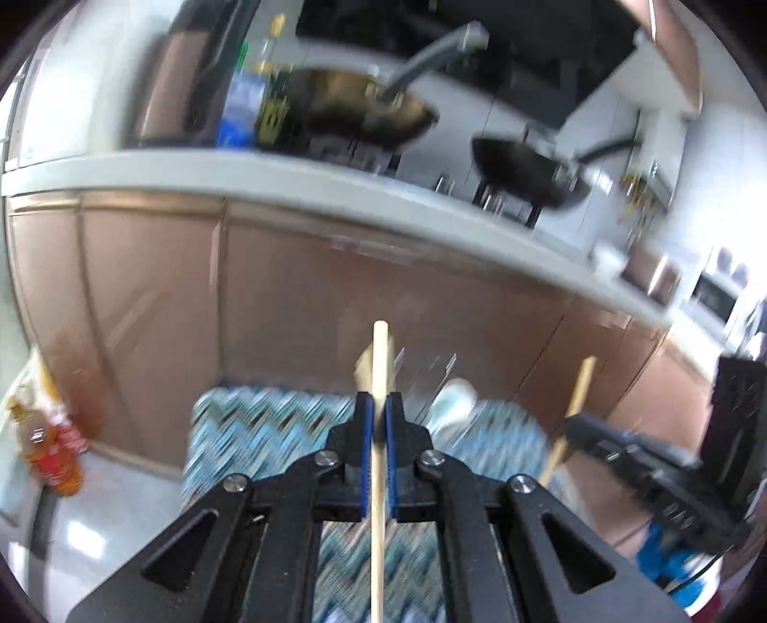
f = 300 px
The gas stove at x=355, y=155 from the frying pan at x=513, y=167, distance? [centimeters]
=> 34.7 centimeters
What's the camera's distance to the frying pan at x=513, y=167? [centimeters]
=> 51.3 centimeters
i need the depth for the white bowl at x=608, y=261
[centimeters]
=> 95.2 centimeters
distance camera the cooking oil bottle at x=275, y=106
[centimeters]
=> 57.9 centimeters
